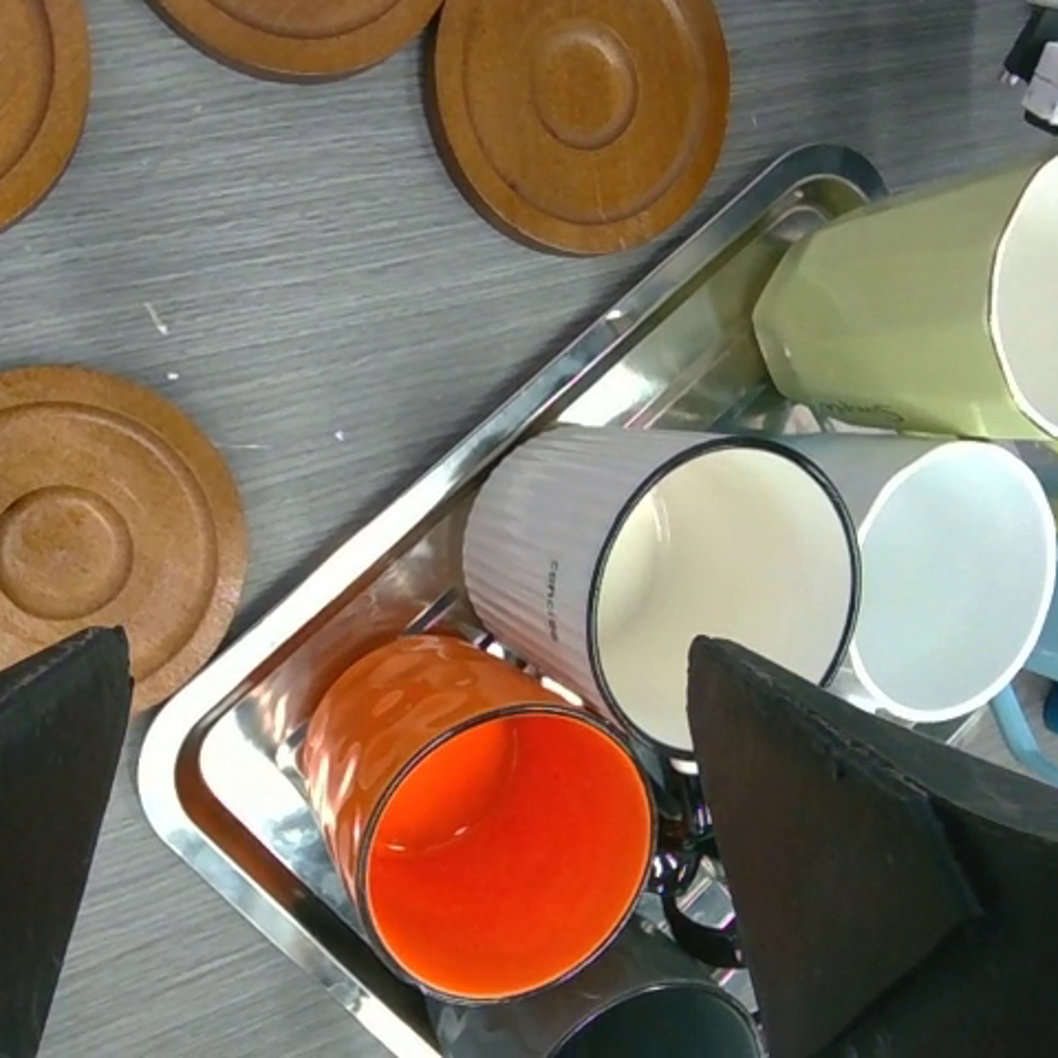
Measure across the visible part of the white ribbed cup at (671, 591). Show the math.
True span ≈ 11.9 cm
Endpoints: (464, 583), (856, 599)
Span in pixels = √((856 − 464)² + (599 − 583)²) = 392 px
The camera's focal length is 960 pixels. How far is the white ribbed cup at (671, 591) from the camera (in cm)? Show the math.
Distance = focal length × true span / span in pixels = 960 × 11.9 / 392 = 29.1 cm
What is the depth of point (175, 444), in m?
0.286
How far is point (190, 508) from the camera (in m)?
0.291
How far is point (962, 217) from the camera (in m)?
0.261
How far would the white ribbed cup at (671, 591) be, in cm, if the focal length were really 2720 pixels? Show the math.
Distance = focal length × true span / span in pixels = 2720 × 11.9 / 392 = 82.6 cm
